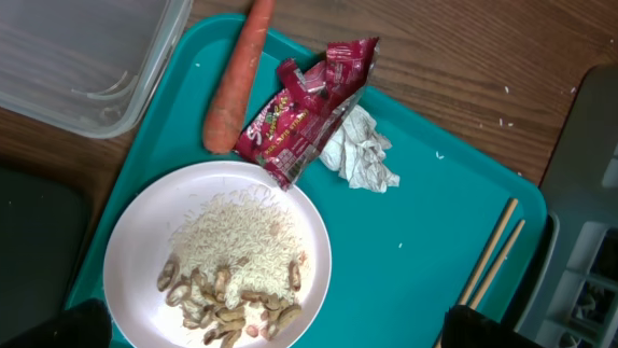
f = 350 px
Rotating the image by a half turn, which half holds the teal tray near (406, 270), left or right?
left
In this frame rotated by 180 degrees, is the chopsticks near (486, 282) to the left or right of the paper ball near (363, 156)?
left
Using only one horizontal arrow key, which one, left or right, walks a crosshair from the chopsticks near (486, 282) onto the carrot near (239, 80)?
left
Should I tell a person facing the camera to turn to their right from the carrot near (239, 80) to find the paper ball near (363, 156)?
no
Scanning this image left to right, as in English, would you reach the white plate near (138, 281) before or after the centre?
before
